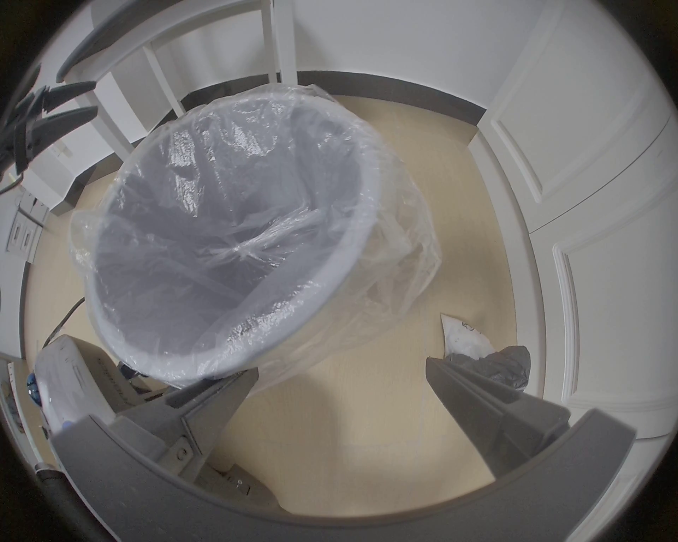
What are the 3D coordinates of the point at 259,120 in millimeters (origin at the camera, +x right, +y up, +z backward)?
(-74, 140, -130)

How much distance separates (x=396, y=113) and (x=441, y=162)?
0.265 m

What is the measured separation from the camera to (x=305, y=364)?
0.897ft

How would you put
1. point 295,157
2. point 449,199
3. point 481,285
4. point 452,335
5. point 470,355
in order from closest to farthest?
1. point 295,157
2. point 470,355
3. point 452,335
4. point 481,285
5. point 449,199

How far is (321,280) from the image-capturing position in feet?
0.248

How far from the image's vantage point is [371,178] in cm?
9.2

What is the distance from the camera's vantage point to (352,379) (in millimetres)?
281

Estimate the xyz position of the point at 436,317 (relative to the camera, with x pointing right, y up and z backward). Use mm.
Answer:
(187, -86, -319)

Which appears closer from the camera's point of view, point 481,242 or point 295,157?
point 295,157

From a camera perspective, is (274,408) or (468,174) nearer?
(274,408)

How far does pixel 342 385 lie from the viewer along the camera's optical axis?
277mm

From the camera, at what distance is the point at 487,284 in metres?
0.343

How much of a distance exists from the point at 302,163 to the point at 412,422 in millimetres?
422

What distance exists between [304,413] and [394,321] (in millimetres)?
223

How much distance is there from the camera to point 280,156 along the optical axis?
0.153 metres

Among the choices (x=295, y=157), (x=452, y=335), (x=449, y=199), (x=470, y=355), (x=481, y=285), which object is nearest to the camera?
(x=295, y=157)

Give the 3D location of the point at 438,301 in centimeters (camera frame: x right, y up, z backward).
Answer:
(19.5, -5.7, -32.8)

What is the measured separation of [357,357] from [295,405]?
0.133 m

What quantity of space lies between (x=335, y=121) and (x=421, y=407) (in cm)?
41.6

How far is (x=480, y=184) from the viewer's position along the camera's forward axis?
0.429 meters

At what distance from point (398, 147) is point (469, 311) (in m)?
0.457

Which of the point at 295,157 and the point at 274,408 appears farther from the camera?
the point at 274,408

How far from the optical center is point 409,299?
0.321m
